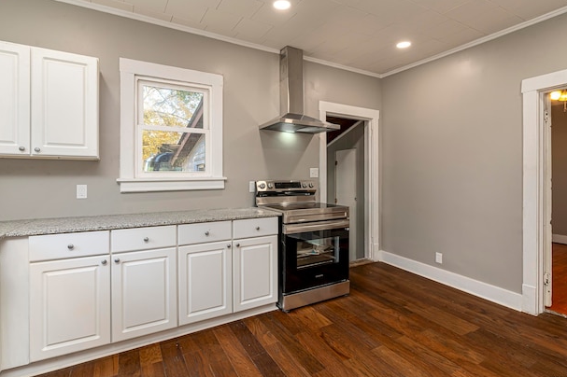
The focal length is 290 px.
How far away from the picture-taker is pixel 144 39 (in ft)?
8.84

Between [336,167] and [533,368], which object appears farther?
[336,167]

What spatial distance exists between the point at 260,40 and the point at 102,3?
1.45 metres

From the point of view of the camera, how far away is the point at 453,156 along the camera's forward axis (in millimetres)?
3374

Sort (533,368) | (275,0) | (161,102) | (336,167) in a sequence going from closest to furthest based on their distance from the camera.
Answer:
1. (533,368)
2. (275,0)
3. (161,102)
4. (336,167)

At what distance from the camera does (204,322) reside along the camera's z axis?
2.49m

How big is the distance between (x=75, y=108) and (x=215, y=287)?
70.6 inches

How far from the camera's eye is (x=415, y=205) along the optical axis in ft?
12.6

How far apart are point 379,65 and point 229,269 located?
3.20m

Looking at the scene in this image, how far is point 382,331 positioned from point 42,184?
3011 millimetres

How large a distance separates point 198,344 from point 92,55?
2.56 meters

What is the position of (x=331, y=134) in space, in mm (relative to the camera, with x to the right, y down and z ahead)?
(853, -961, 5238)

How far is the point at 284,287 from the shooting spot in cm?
275

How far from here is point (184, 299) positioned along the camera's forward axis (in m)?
2.35

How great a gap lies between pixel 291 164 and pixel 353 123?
1.79 metres

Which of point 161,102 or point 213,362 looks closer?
point 213,362

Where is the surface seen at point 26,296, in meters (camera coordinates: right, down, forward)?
(-1.66, 0.70, 1.87)

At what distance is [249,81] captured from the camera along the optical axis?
3.25 metres

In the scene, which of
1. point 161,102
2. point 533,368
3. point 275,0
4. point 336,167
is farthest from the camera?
point 336,167

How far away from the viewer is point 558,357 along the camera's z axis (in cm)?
206

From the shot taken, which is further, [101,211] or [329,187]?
[329,187]

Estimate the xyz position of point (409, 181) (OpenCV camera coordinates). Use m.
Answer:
(1.69, -0.09, 3.91)

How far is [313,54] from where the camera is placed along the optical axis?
3490mm
